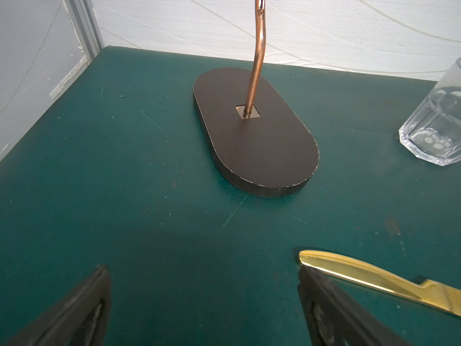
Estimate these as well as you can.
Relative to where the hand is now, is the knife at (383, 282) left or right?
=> right
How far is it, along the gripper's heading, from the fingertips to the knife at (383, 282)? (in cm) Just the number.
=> 3.7
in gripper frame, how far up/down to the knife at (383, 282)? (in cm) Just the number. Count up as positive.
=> -5.7
